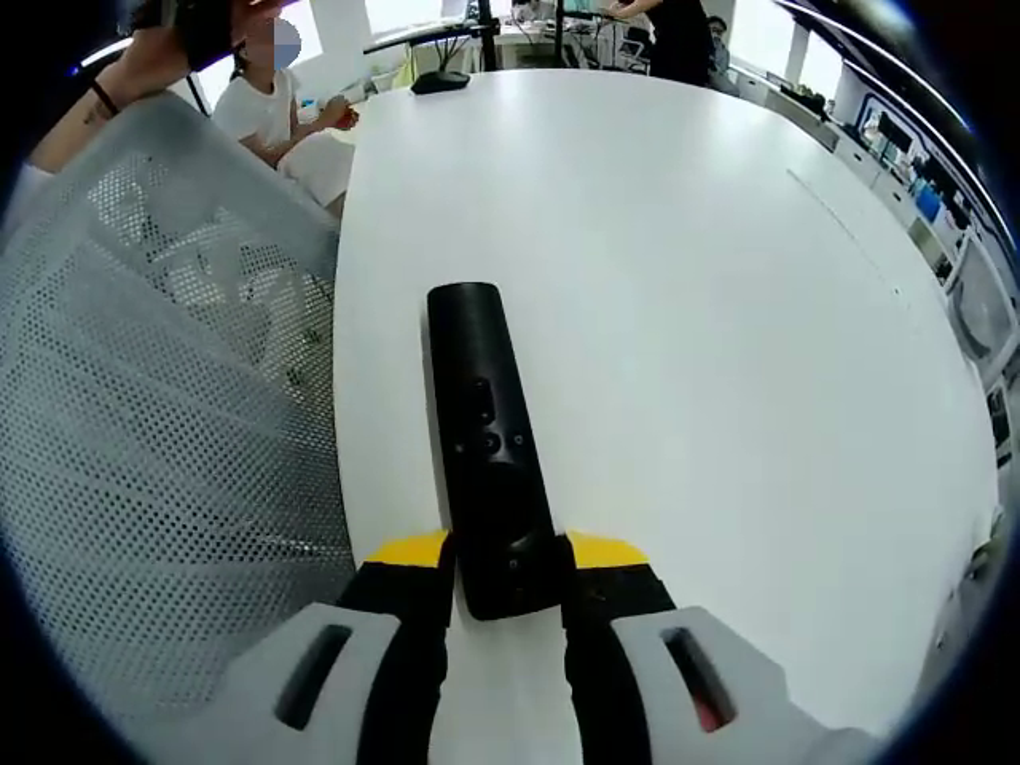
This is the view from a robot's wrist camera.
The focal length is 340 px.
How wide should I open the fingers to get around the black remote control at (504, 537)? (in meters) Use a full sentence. The real-world width of the black remote control at (504, 537) is close to 0.035 m.
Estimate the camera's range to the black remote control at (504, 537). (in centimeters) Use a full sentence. In camera coordinates, the black remote control at (504, 537) has a depth of 10.9 cm.
